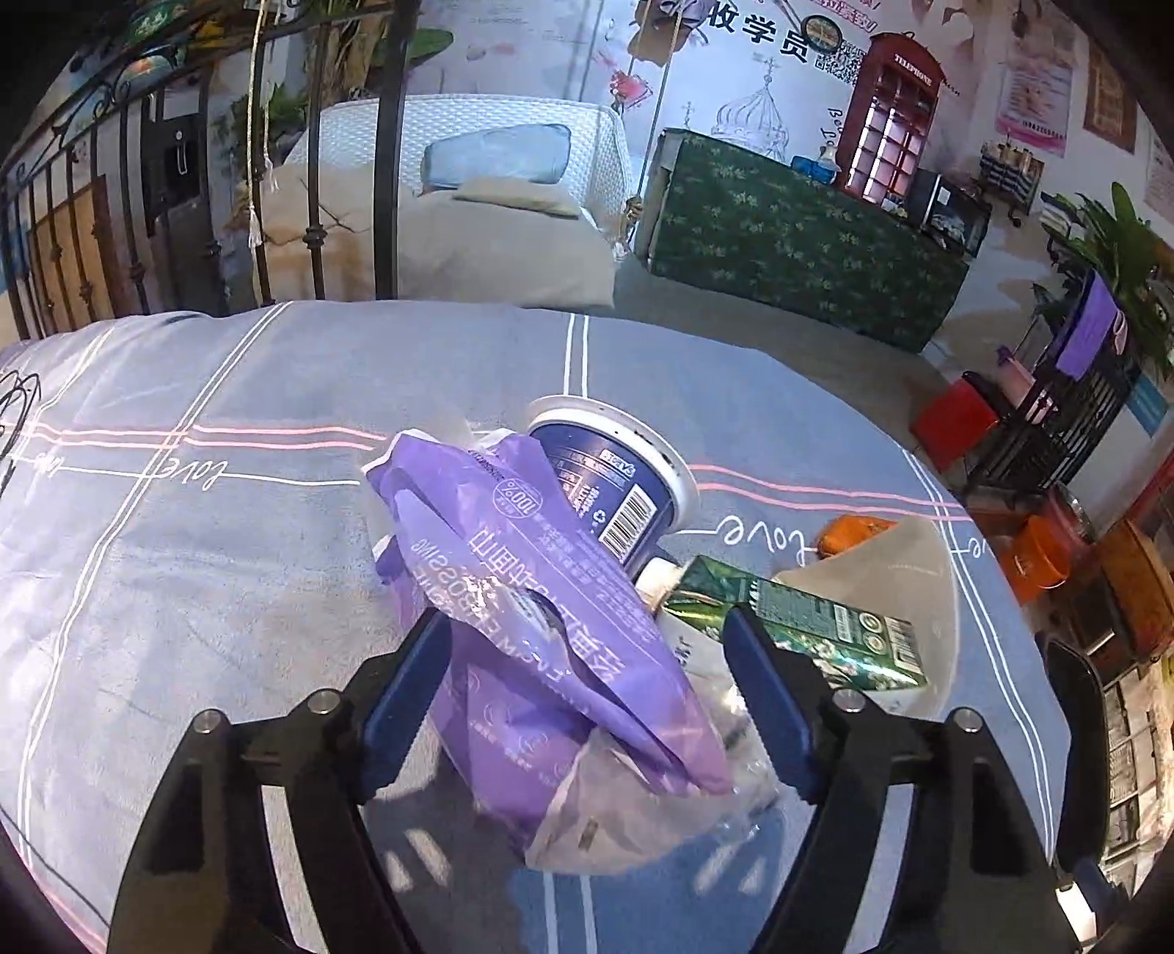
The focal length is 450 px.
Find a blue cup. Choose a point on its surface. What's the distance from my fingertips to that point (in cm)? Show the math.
Where the fingertips would meet: at (590, 611), depth ≈ 13.1 cm
Blue cup: at (610, 485), depth ≈ 17.0 cm
Ahead = object depth - fingertip depth = 17.0 - 13.1 = 3.9 cm
Right of the fingertips ≈ 0.7 cm
Down from the fingertips ≈ -3.8 cm
Distance = √(ahead² + right² + down²) = √(3.9² + 0.7² + (-3.8)²) = 5.5 cm
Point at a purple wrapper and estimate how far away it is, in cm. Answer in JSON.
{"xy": [544, 632], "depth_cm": 11.3}
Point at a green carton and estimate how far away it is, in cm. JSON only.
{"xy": [808, 624], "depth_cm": 15.4}
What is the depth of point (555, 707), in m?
0.121
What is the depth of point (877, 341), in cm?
207.6
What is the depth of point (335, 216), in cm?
99.4
